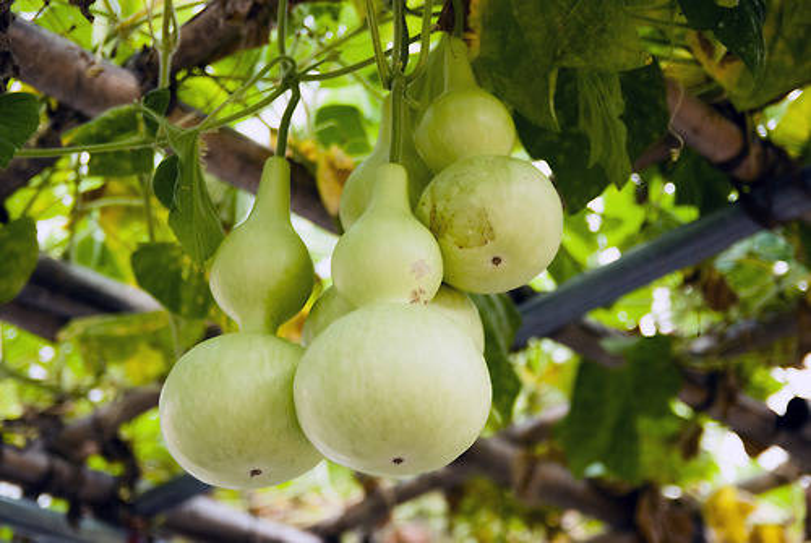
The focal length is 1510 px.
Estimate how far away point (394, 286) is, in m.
1.139
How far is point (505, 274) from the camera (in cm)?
119.3
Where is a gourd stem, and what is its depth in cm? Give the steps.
Location: (398, 117)
Endpoints: (394, 162), (399, 73)
Size in the image = sqrt((399 - 394)^2 + (162 - 73)^2) = 89 px
True size: about 7.3 cm
Distance from the camera = focal length * true size / size in the image = 1510 * 7.3 / 89 = 123.9 cm
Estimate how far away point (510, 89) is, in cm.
133.5
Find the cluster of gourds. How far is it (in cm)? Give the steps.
Location: (372, 308)
Endpoints: (216, 483), (511, 120)
Size in the image = sqrt((511 - 216)^2 + (483 - 120)^2) = 468 px
True size: about 35.5 cm
Distance from the camera = focal length * true size / size in the image = 1510 * 35.5 / 468 = 114.5 cm
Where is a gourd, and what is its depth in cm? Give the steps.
Location: (393, 389)
Endpoints: (294, 393), (490, 389)
Size in the image = sqrt((490 - 294)^2 + (393 - 389)^2) = 196 px
True size: about 13.8 cm
Distance from the camera = focal length * true size / size in the image = 1510 * 13.8 / 196 = 106.3 cm
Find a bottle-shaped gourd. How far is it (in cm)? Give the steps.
Location: (263, 260)
Endpoints: (253, 331), (279, 158)
Size in the image = sqrt((279 - 253)^2 + (331 - 158)^2) = 175 px
True size: about 14.3 cm
Distance from the camera = focal length * true size / size in the image = 1510 * 14.3 / 175 = 123.4 cm
